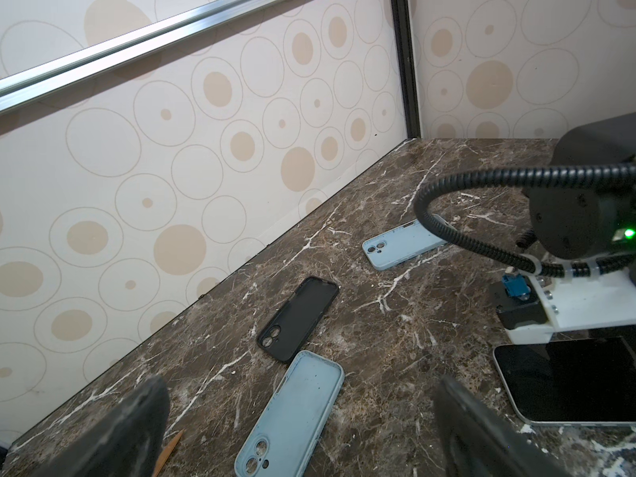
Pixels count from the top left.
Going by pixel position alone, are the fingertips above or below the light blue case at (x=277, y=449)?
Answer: above
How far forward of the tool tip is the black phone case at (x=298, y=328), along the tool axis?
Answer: 252 mm
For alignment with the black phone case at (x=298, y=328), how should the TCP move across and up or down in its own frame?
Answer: left: 1 mm and down: 218 mm
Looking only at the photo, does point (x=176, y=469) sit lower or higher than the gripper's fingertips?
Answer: lower
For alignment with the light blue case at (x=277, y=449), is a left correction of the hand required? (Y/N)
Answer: Y
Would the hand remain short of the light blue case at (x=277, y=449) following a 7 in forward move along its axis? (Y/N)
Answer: N
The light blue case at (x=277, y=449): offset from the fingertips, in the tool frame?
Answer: left: 25 mm, down: 247 mm and forward: 109 mm
